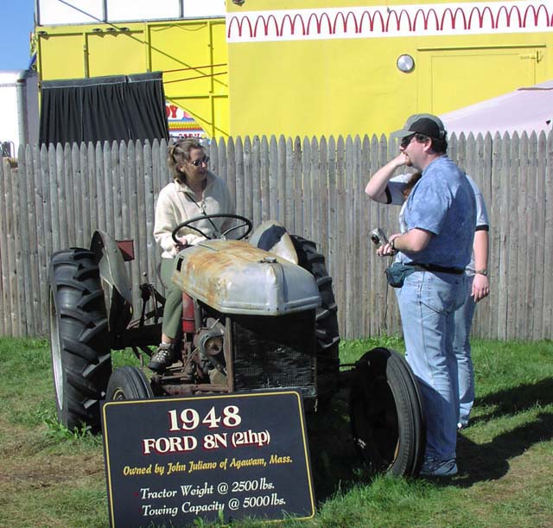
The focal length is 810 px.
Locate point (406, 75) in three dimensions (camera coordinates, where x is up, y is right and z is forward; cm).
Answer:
(263, 181, 1127)

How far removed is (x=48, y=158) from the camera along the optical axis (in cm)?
841

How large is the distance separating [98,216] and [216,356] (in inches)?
180

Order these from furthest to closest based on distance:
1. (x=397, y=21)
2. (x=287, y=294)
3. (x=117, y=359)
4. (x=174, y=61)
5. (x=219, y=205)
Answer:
(x=174, y=61), (x=397, y=21), (x=117, y=359), (x=219, y=205), (x=287, y=294)

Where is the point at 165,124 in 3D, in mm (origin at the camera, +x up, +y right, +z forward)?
(2278, -1807, 13141)

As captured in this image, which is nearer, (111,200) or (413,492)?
(413,492)

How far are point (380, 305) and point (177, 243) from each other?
3.83m

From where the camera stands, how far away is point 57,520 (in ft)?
13.1

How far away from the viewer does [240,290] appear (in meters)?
3.89

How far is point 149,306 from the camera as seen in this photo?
826 cm

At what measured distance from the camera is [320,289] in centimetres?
527

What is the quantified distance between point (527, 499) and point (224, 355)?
1.71m

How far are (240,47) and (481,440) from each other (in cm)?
776

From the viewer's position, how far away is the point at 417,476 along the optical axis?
4230 mm

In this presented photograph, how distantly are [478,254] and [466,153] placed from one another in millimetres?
3148

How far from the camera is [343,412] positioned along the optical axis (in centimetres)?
573

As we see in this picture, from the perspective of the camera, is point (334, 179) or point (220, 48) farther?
point (220, 48)

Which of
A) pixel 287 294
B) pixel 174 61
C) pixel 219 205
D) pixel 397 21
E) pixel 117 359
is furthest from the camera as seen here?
pixel 174 61

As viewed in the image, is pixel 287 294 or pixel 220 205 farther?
pixel 220 205

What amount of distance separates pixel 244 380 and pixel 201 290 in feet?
1.84

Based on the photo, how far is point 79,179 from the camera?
8.40 meters

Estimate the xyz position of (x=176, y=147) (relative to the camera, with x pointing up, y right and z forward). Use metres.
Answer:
(0.72, -0.62, 4.99)

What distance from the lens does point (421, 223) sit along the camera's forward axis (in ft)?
13.4
